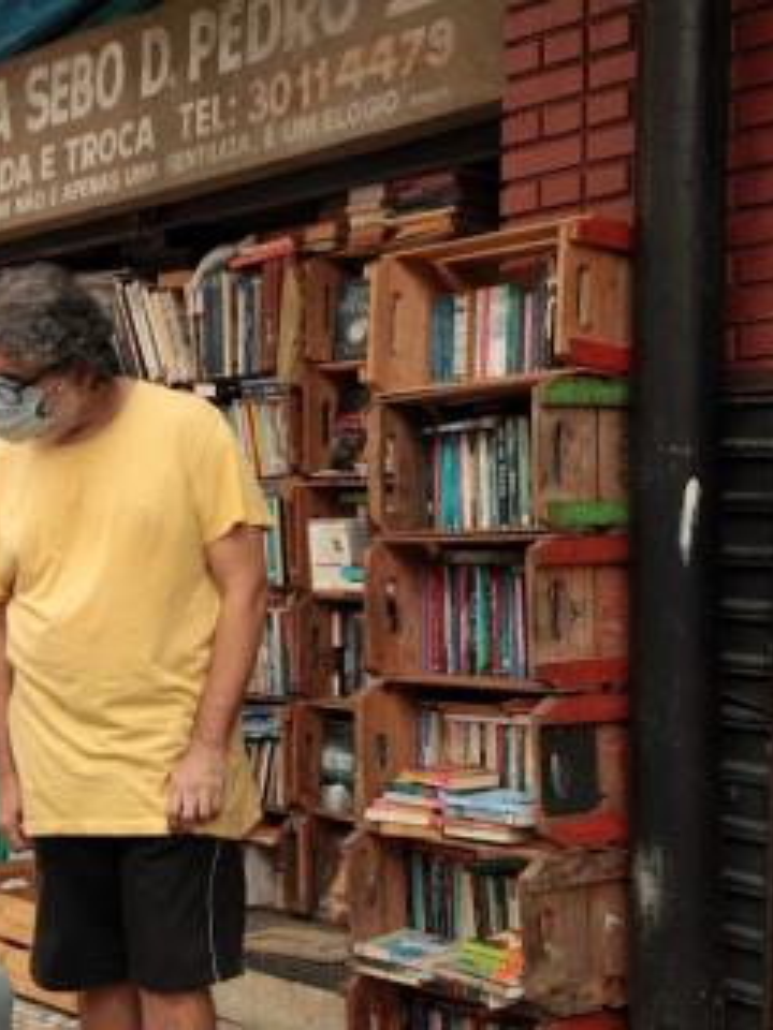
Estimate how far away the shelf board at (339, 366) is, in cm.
607.0
